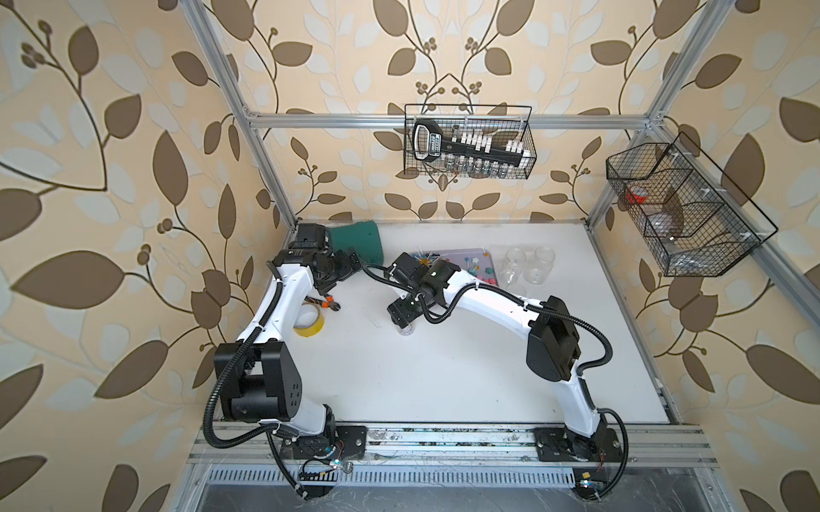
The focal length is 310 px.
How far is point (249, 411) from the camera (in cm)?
44.4
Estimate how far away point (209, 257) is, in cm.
80.9
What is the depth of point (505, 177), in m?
0.91
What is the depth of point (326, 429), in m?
0.67
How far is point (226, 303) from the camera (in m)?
0.88
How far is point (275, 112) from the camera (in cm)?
93.6
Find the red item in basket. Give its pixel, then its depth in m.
(638, 196), 0.825 m
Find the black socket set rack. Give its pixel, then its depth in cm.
(466, 154), 87.1 cm
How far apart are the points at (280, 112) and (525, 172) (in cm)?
74.6
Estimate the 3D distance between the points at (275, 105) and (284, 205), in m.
0.38
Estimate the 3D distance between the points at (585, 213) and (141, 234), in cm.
134.6
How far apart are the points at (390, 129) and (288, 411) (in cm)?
80.8
